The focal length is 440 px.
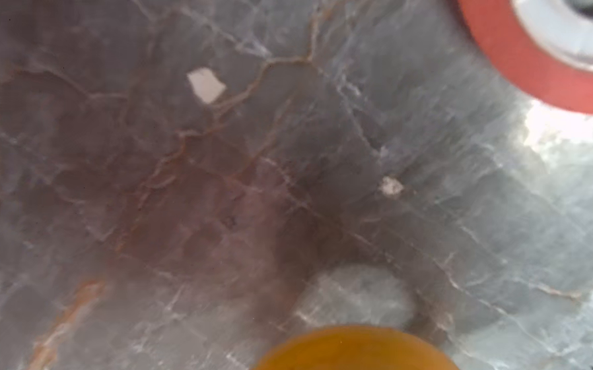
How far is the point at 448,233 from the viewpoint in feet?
0.317

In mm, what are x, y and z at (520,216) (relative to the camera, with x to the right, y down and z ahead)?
(49, 6, 91)

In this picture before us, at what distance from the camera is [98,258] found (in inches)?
4.86

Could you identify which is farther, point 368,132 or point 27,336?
point 27,336

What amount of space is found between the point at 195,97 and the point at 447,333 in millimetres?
80

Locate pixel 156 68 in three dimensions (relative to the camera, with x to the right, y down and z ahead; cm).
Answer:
(-2.8, -2.3, 9.5)

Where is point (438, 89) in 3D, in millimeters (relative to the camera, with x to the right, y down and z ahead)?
(28, -17, 83)

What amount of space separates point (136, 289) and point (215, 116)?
0.178 ft

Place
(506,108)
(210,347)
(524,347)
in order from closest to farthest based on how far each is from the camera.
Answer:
(506,108) < (524,347) < (210,347)

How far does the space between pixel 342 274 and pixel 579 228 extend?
0.054 metres

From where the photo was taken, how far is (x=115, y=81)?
0.099 m

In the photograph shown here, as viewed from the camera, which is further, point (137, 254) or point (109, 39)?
point (137, 254)

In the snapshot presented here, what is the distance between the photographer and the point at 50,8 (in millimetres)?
95

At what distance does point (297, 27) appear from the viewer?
0.277 ft

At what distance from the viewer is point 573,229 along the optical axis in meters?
0.089

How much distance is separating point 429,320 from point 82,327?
0.318ft

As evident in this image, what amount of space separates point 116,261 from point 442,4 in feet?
0.321

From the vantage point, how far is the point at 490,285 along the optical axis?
0.100 m

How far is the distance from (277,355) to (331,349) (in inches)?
0.46

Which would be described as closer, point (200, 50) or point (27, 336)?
point (200, 50)

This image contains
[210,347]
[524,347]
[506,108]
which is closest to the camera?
[506,108]

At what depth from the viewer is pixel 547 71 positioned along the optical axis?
7.0cm

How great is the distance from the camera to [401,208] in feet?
0.317
